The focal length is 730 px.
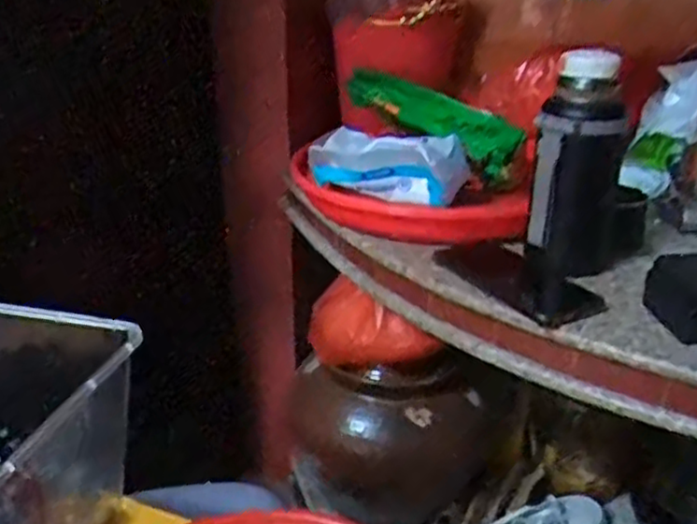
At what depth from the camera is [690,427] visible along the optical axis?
1.935 ft

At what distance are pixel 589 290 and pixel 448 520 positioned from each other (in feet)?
1.88

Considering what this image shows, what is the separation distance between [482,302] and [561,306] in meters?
0.10

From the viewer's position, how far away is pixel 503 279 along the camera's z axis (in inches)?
29.41

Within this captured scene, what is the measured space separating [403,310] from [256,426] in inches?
22.98

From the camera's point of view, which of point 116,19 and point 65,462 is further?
point 116,19

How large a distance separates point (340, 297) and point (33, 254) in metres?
0.59

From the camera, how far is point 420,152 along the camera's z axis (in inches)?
28.51

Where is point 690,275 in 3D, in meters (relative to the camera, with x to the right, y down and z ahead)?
(0.292, 0.012, 0.625)

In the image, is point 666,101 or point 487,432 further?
point 487,432

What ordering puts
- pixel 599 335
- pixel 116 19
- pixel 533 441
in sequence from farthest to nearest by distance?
pixel 533 441
pixel 116 19
pixel 599 335

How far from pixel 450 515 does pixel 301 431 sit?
0.897ft

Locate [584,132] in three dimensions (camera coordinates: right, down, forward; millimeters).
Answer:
(202, -111, 628)

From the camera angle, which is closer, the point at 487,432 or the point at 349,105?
the point at 349,105

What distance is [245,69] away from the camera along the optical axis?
3.249 feet

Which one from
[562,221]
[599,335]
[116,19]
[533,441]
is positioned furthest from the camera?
[533,441]

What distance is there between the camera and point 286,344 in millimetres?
1168

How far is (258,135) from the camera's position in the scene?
103.3cm

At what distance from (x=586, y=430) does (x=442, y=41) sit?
1.992ft

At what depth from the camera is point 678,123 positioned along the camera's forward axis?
0.70m

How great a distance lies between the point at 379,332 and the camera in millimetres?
914

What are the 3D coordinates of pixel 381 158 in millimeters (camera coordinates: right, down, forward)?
(35, -108, 765)

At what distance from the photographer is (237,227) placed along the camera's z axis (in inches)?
44.71
